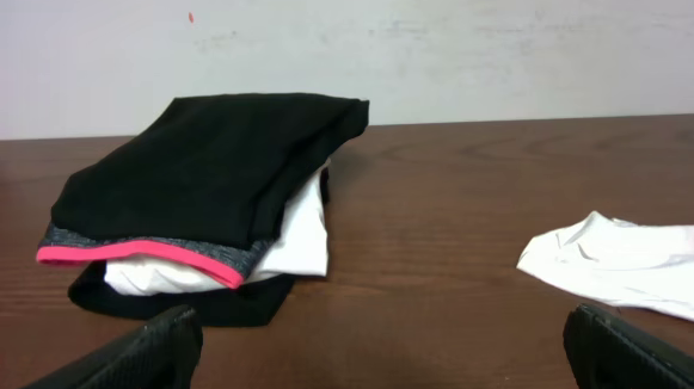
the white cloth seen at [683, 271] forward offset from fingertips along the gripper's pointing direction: 0.182 meters
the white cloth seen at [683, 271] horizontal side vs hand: right
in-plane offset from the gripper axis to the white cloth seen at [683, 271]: 0.245 meters to the right, 0.127 meters down
